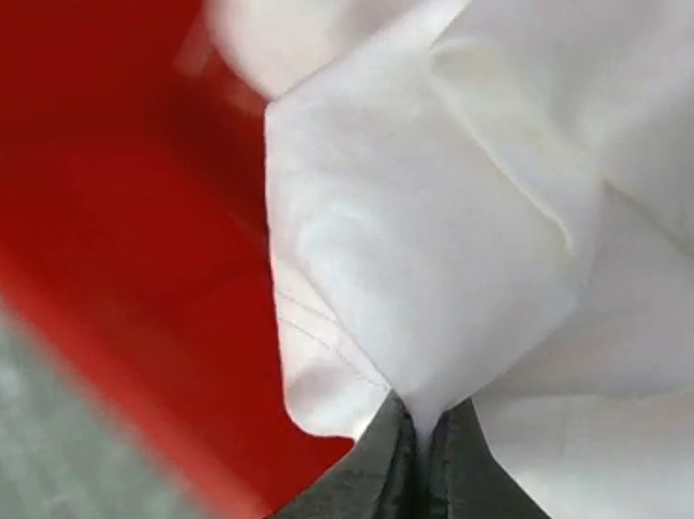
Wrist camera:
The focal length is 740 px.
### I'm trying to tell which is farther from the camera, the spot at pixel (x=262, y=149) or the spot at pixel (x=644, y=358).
The spot at pixel (x=262, y=149).

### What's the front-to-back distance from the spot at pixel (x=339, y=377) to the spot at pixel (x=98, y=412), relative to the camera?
Approximately 15.3 centimeters.

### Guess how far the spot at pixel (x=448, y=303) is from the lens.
Approximately 13.9 centimeters.

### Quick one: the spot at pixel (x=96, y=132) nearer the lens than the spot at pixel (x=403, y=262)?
No.

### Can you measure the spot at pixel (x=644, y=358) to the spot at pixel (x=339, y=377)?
Approximately 6.7 centimeters.

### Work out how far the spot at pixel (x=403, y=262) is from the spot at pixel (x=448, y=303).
Approximately 1.2 centimeters.

